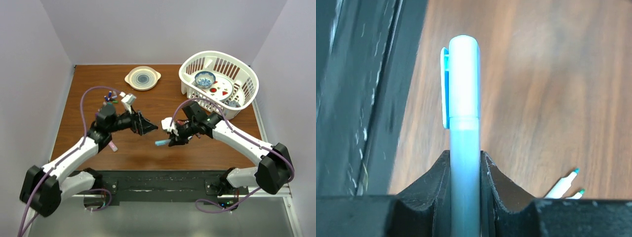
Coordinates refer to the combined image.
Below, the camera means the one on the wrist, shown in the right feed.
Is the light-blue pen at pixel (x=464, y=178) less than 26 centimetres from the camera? Yes
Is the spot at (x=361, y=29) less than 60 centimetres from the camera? Yes
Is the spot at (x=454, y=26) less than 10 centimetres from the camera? No
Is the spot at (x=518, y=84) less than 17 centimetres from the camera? No
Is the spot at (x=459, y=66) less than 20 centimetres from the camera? Yes
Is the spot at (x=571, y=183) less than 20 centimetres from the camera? No
